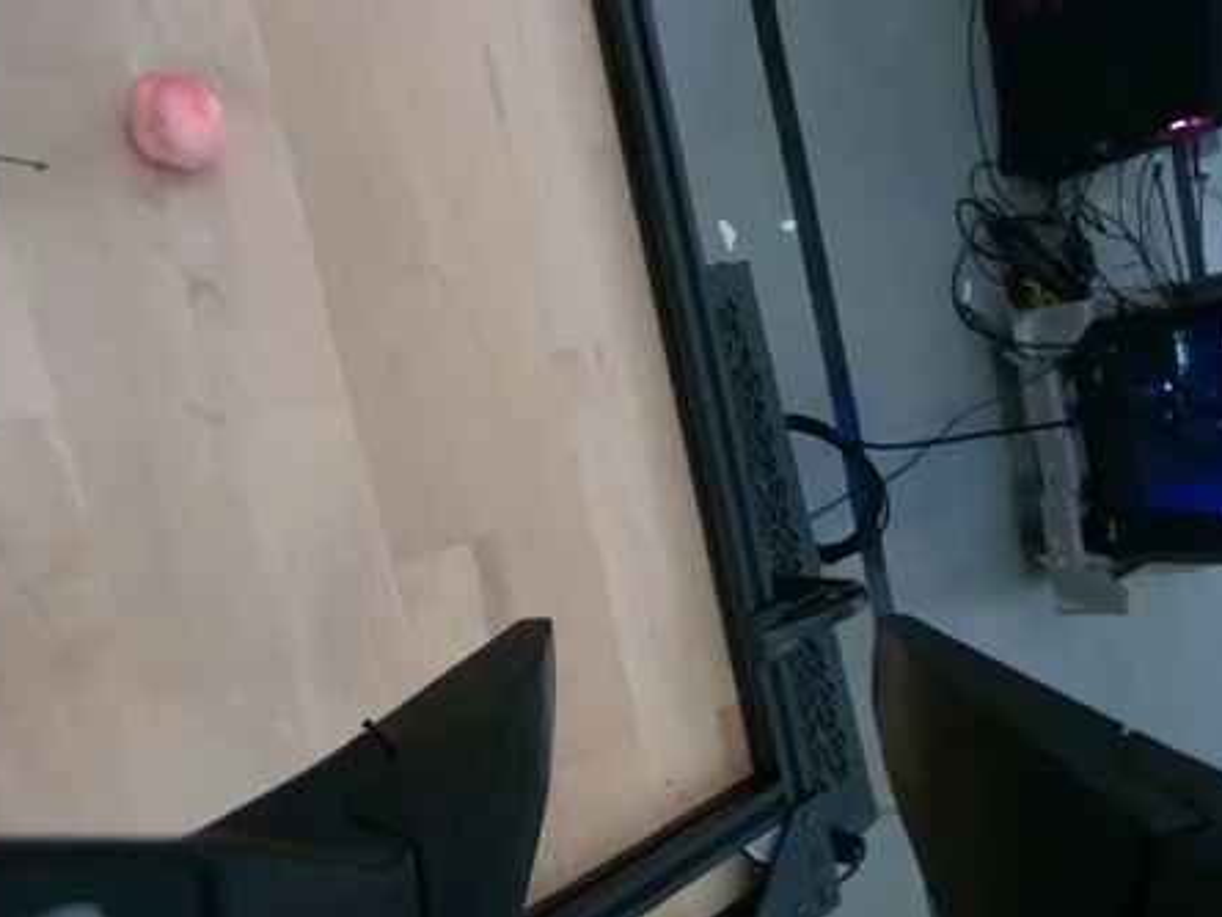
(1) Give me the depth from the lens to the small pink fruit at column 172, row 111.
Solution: 11.2 inches.
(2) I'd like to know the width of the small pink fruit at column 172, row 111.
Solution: 1.1 inches.
